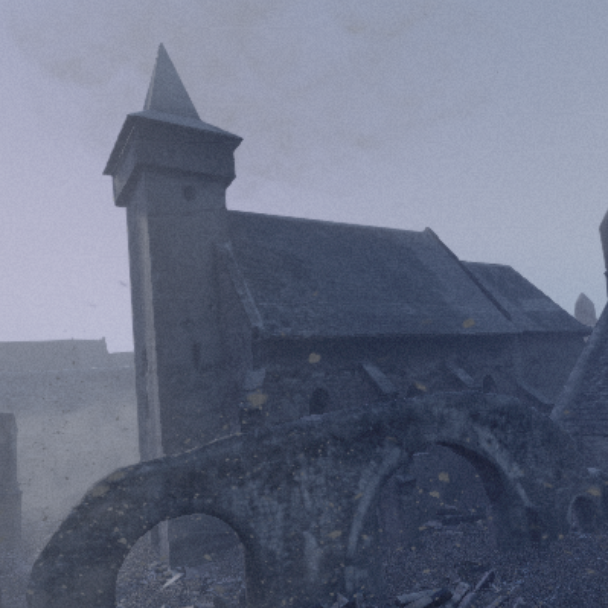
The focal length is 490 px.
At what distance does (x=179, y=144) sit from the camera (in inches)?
726

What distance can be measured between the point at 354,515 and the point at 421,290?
495 inches

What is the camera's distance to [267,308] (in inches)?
659

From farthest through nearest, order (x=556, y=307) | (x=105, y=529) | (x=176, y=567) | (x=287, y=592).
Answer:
(x=556, y=307), (x=176, y=567), (x=287, y=592), (x=105, y=529)

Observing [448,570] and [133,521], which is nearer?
[133,521]

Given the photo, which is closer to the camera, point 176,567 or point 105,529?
point 105,529

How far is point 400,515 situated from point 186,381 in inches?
331

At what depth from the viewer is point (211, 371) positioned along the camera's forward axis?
17.1 m

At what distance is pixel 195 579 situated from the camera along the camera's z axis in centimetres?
1358

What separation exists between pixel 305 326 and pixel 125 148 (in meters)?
9.85

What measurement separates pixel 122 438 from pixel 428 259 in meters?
24.5

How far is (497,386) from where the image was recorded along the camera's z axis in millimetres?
21147

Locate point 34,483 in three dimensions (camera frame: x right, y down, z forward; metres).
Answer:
(-17.48, 11.70, 30.22)

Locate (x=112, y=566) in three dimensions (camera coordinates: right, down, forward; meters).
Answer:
(-3.70, 5.05, 8.90)

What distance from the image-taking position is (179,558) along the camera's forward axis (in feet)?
49.2

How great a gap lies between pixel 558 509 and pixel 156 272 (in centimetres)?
1493

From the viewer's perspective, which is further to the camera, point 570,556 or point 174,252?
point 174,252

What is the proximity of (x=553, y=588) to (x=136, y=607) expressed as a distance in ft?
33.3

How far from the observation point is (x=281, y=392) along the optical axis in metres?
15.7

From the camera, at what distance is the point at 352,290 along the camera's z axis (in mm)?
19758

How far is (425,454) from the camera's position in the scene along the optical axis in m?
18.2

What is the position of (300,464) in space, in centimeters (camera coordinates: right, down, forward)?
(-8, 375, 1108)

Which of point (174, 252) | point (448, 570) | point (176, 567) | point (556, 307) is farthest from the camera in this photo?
point (556, 307)
